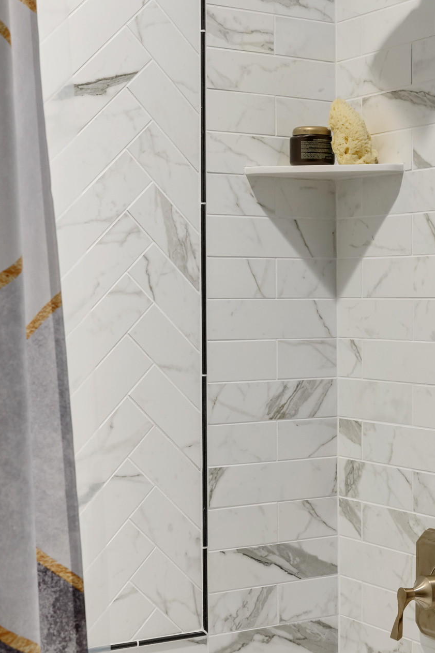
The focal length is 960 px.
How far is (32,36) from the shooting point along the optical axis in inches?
34.9

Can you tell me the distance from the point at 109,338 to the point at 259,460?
3.29ft

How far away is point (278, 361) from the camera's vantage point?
2.02 metres

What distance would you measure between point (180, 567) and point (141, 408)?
0.32 metres

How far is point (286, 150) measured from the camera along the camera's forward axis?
2036 millimetres

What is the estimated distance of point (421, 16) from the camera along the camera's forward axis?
185cm

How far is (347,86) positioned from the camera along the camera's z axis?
2.07 meters

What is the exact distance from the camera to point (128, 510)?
6.09ft

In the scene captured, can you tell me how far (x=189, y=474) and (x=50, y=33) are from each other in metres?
1.16

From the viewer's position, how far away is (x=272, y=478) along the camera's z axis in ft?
6.59

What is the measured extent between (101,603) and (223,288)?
109 cm

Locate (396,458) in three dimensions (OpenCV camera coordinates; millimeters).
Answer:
(362, 265, 1929)

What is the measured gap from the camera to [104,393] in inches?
64.6

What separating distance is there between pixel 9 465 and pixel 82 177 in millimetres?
317

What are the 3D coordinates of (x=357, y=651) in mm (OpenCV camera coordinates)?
(297, 689, 2046)

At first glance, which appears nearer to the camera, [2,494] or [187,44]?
[2,494]

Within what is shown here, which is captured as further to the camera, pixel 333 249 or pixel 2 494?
pixel 333 249

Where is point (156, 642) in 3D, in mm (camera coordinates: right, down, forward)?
(-115, 608, 1887)

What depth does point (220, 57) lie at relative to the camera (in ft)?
6.38

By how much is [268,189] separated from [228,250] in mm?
160

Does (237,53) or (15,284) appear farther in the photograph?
(237,53)
